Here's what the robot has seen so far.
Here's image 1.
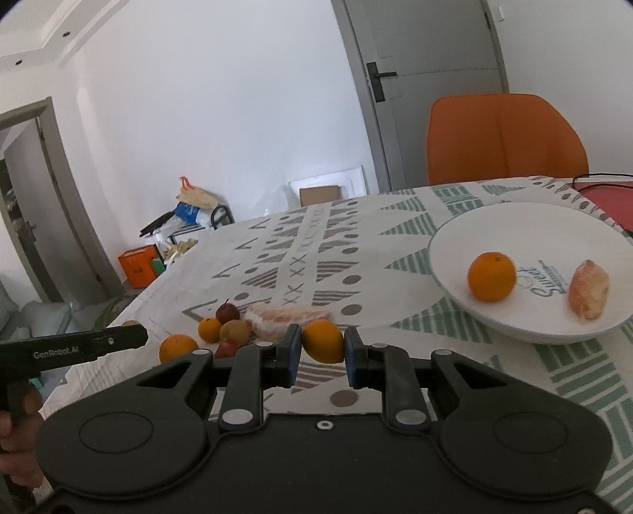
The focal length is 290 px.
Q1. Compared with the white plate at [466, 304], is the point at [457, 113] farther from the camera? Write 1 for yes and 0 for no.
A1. 1

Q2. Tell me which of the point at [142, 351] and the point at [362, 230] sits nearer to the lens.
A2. The point at [142, 351].

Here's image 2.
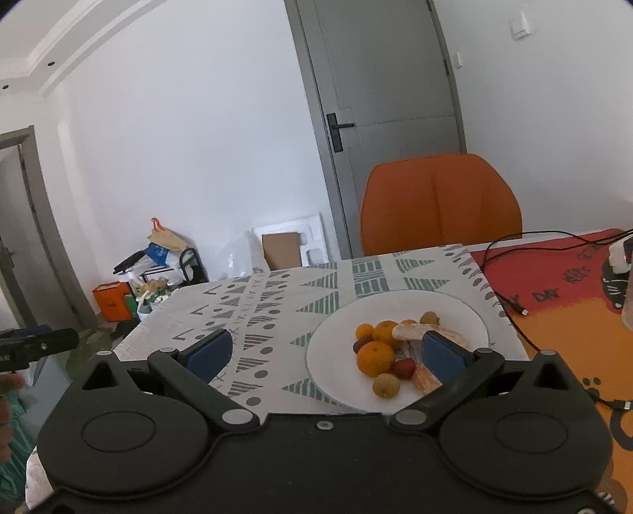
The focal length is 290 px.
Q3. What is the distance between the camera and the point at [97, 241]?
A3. 207.5 centimetres.

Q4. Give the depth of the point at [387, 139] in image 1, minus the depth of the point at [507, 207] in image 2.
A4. 84.9 centimetres.

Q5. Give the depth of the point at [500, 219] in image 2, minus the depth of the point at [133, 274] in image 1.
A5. -153.3 centimetres.

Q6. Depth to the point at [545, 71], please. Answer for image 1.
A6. 81.6 centimetres.

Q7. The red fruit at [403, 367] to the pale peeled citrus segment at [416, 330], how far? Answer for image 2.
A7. 4.7 centimetres.

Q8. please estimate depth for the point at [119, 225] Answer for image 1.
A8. 220.5 centimetres.

